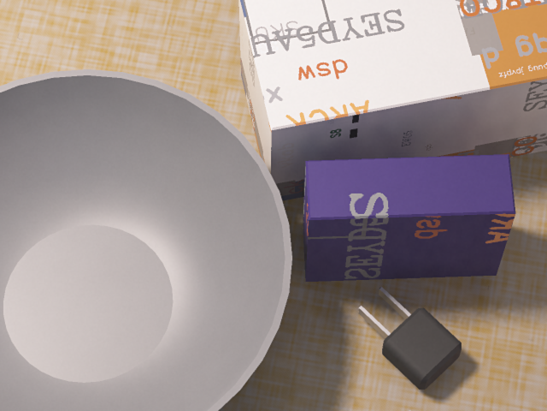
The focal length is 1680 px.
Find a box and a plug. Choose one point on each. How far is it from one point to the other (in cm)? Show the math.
Box: at (406, 217), depth ≈ 68.8 cm
Plug: at (416, 343), depth ≈ 71.7 cm
Offset across the image ≈ 5.5 cm
Depth offset = 71.7 − 68.8 = 2.9 cm
Straight-line distance = √(offset across the image² + depth offset²) = √(5.5² + 2.9²) = 6.2 cm
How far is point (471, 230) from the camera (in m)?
0.702
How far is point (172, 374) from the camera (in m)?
0.719
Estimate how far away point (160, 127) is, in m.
0.740
